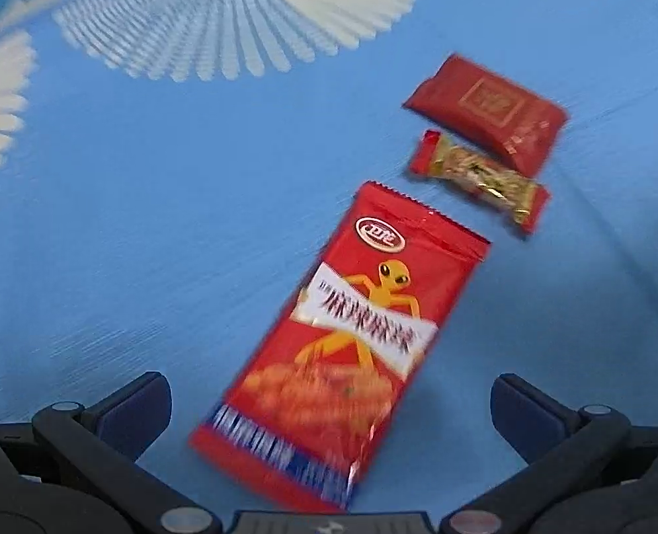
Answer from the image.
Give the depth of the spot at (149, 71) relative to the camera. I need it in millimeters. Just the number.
263

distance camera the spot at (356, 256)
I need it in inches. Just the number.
8.2

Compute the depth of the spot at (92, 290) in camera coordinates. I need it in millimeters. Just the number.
204

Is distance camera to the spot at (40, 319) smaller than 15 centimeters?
nope

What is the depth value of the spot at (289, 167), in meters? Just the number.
0.233

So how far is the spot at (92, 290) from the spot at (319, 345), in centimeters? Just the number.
10.6

